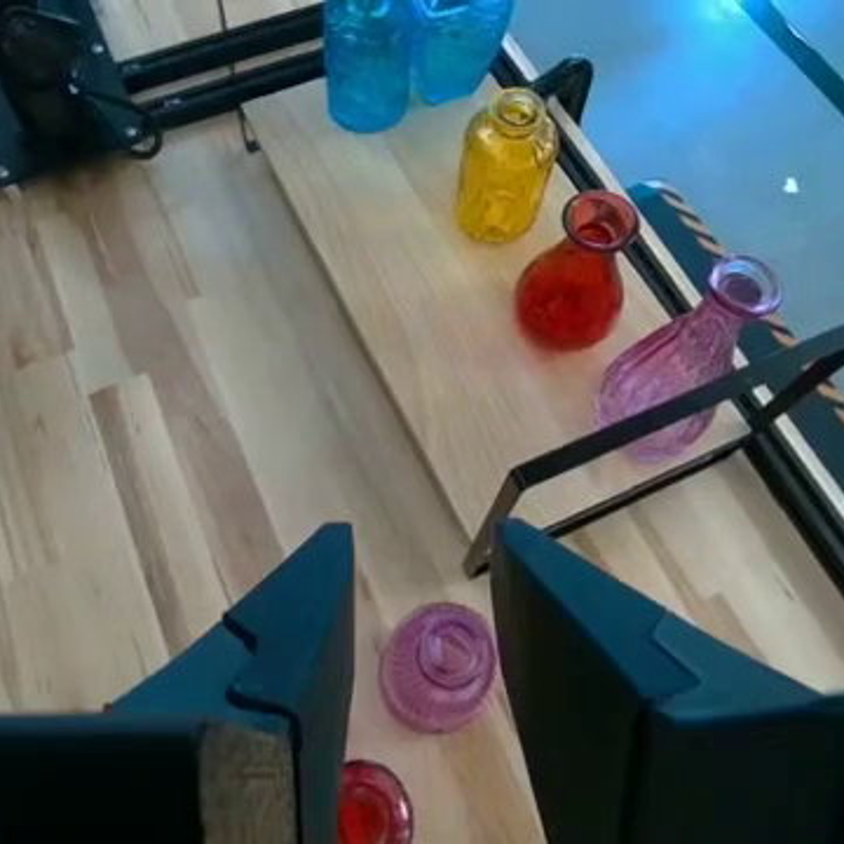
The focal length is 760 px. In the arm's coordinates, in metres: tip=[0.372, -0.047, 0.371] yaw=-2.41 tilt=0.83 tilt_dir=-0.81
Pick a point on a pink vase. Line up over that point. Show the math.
Pink vase: pixel (441, 669)
Spot straight below the gripper: (395, 747)
Error right in the picture ≈ 0.021 m
Error up in the picture ≈ 0.027 m
Picture right, in the arm's axes = (cos(yaw), sin(yaw)) = (cos(-2.41), sin(-2.41)) = (-0.744, -0.668)
Picture up, in the arm's axes = (-sin(yaw), cos(yaw)) = (0.668, -0.744)
Move = error right × picture right + error up × picture up = 0.021 × (-0.744, -0.668) + 0.027 × (0.668, -0.744) = (0.002, -0.034) m
Target = tip + move = (0.372, -0.047) + (0.002, -0.034) = (0.374, -0.081) m
Length of the move = √(0.002² + (-0.034)²) = 0.034 m
Lined up before moving (within 0.02 m)? 0.034 ≥ 0.02, so no
